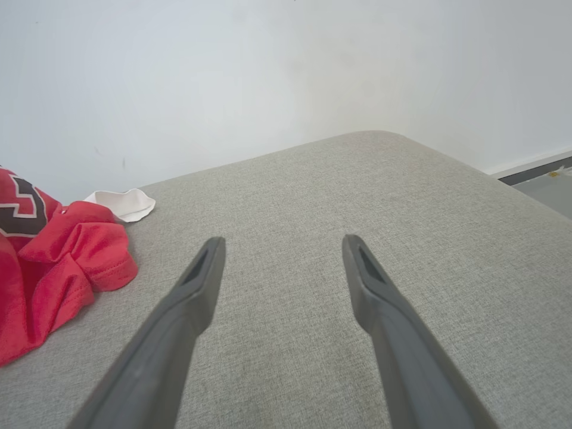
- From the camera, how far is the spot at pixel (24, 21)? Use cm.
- around 45.0 cm
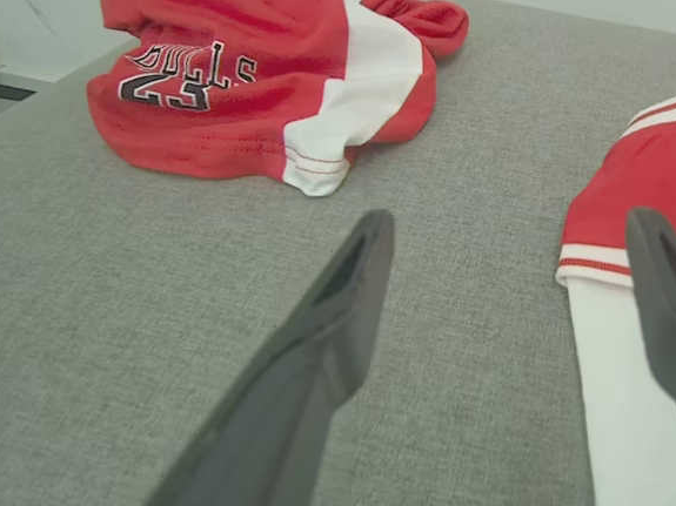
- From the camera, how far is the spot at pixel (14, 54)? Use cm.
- around 93.7 cm
